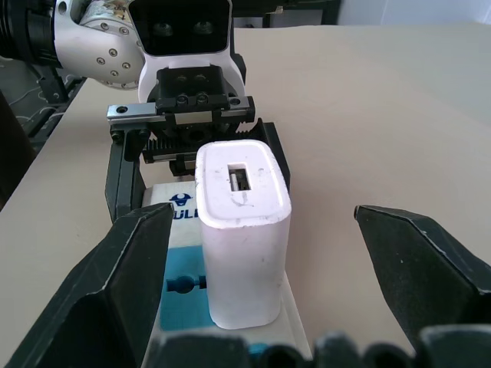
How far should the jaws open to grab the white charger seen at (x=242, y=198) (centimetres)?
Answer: About 2.5 centimetres, judging by the image.
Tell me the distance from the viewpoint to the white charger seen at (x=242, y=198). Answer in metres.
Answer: Estimated at 0.090 metres.
